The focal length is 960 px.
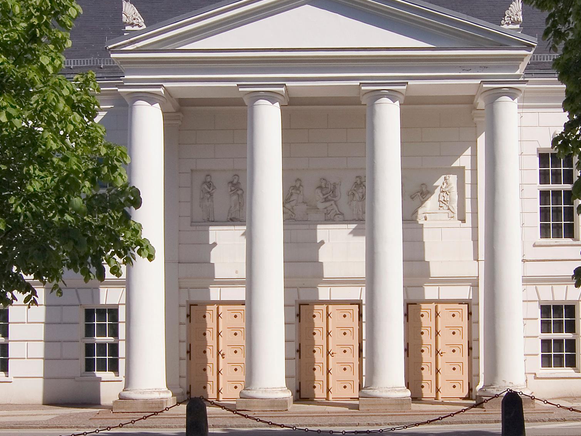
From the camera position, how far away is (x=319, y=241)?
2584 cm

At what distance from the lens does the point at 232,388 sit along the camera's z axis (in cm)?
2571

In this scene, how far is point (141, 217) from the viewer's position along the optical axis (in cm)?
2341

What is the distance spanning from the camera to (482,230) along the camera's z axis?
82.4ft

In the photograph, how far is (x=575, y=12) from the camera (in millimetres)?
12397

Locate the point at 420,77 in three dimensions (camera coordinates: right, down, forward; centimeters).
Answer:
(317, -343, 2333)

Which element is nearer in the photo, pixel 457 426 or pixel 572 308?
pixel 457 426

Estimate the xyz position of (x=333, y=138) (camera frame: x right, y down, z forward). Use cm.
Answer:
(117, -217, 2611)

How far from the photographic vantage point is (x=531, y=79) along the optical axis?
1009 inches

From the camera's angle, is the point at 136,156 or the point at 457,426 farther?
the point at 136,156

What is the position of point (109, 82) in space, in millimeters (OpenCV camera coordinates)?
(-4881, -3652, 26072)

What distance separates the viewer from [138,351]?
916 inches

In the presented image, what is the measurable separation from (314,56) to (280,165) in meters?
2.79

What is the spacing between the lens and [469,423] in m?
20.4

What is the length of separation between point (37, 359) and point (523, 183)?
13952 millimetres

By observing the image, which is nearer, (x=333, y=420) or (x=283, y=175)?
(x=333, y=420)

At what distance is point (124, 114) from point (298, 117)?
15.5 feet

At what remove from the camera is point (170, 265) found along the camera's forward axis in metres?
26.0

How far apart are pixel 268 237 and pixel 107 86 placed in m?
6.75

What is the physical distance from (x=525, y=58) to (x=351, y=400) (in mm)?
9820

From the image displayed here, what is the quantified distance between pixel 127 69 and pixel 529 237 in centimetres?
1150
